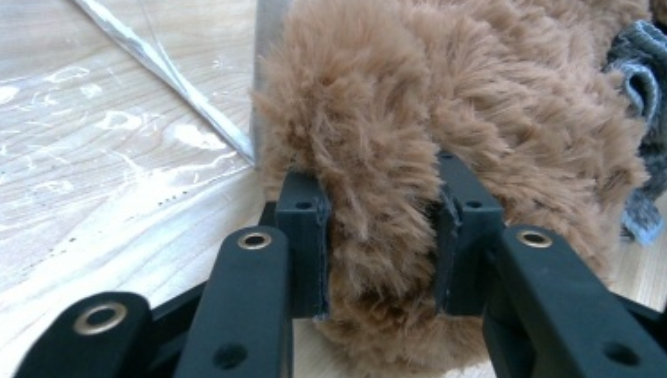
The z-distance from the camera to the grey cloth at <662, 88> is 18.8 centimeters.
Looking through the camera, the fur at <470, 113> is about 10.4 centimeters away.
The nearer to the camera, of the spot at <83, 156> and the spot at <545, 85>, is the spot at <545, 85>.
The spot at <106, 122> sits 18.6 centimeters from the camera.
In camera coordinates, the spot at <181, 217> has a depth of 16.5 centimeters.
